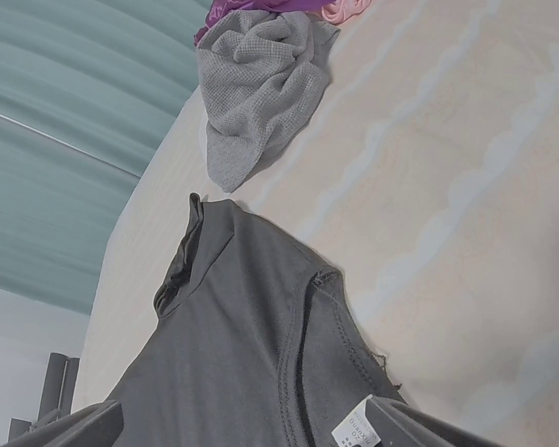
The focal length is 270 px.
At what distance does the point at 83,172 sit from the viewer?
4.486 feet

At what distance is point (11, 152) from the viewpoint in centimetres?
111.6

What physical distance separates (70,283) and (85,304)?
305mm

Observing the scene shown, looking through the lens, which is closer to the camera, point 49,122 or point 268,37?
point 268,37

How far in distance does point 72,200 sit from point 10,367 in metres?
1.535

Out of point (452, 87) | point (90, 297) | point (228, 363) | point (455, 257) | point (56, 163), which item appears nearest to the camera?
point (455, 257)

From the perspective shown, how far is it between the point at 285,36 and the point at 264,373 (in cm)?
31.7

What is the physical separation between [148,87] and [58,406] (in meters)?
2.342

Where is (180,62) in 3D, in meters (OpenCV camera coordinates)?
(-0.474, -0.847, 1.235)

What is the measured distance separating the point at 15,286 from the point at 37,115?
1.583 meters

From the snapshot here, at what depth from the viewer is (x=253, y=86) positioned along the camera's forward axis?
25.8 centimetres

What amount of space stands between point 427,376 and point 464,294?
0.130 ft

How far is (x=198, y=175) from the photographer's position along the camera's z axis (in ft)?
1.470

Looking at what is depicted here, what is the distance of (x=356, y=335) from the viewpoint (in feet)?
0.426

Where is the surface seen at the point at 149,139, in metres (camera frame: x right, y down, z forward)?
(-0.717, -0.501, 1.395)

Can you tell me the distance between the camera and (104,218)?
158.0cm

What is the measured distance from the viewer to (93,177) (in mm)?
1404

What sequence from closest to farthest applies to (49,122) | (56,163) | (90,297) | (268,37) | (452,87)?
(452,87) < (268,37) < (49,122) < (56,163) < (90,297)

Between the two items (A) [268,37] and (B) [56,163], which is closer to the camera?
(A) [268,37]

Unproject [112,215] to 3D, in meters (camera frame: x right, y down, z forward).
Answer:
(-1.108, -0.088, 1.588)

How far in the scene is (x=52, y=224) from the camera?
1.475m

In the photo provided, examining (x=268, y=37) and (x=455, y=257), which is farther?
(x=268, y=37)

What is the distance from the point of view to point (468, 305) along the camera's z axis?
4.05 inches
